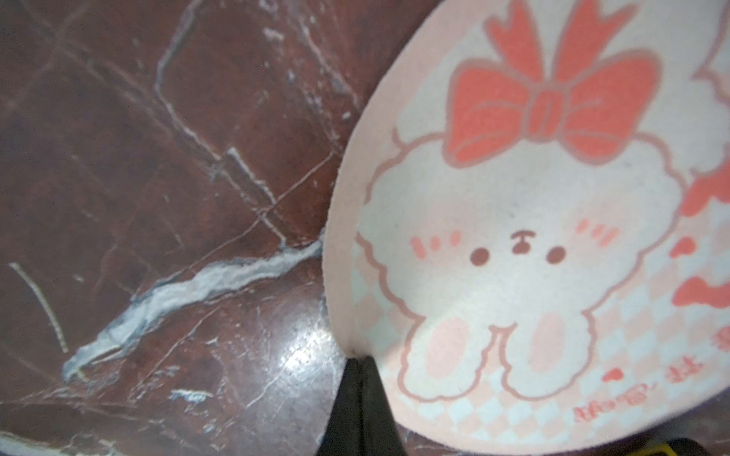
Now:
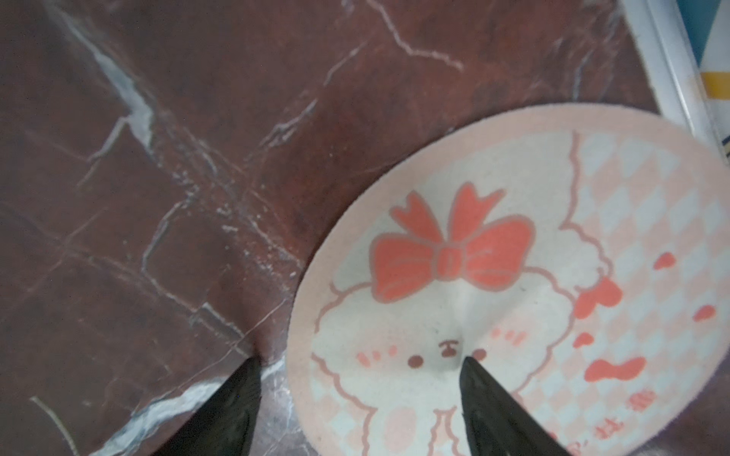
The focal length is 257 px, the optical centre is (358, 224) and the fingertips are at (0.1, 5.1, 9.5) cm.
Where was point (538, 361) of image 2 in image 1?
[623, 271]
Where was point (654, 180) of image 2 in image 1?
out of view
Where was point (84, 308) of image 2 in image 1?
[79, 140]
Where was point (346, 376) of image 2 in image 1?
[395, 270]
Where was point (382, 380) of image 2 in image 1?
[436, 279]
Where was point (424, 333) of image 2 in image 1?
[497, 218]
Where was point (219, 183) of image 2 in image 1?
out of view
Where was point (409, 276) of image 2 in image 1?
[492, 130]
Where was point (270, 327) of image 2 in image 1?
[309, 192]
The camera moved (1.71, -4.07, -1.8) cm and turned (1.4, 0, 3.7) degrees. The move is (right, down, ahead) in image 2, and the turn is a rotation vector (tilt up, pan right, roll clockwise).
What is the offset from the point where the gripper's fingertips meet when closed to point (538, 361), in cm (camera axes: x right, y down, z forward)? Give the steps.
Same point in image 1: (623, 271)
Lens distortion: small
Corrected for the turn = (623, 271) rotated by (-1.4, 0, -3.7) degrees = (627, 260)
Disparity in y = 260 - 361 = -101 px
Pixels from centre = 260 - 224 = 36 px
Depth = (focal length * move down - pixels from centre * move ahead) / disparity = (257 * (-4.07) - 36 * (-1.8)) / (-101) = (-1045.99 - (-64.8)) / (-101) = -981.19 / (-101) = 9.7 cm
Right of the camera ≈ 6.9 cm
Down from the camera ≈ 4.9 cm
Offset = (right, down, depth) - fingertips = (6.9, 4.9, 9.7) - (0.1, 5.1, 9.5) = (6.8, -0.2, 0.2) cm
Between the fingers? no
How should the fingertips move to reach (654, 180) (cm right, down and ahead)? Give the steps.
Same point in image 1: out of view, so can't triangulate
Depth by eye ≈ 8.2 cm
Right of the camera = (x - centre x) * depth / focal length = (654 - 358) * 8.2 / 257 = 9.4 cm
Down from the camera = (y - centre y) * depth / focal length = (180 - 224) * 8.2 / 257 = -1.4 cm
Offset = (right, down, depth) - fingertips = (9.4, -1.4, 8.2) - (0.1, 5.1, 9.5) = (9.3, -6.5, -1.3) cm
Between the fingers? no
